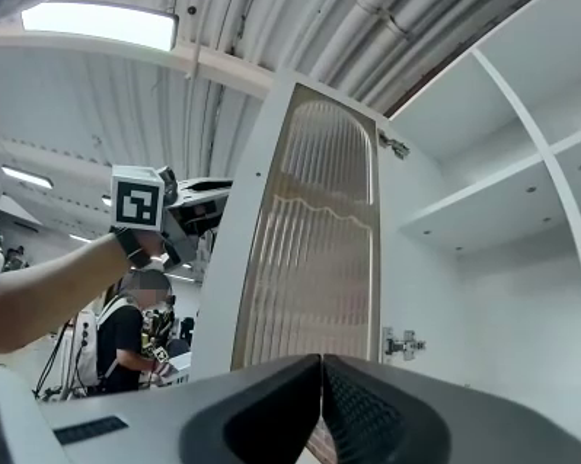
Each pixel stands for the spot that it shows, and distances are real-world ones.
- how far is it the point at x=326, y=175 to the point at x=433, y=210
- 19.1 centimetres.
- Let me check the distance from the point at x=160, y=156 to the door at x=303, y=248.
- 265.5 centimetres.
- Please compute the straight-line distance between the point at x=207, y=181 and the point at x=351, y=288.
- 27.1 centimetres.
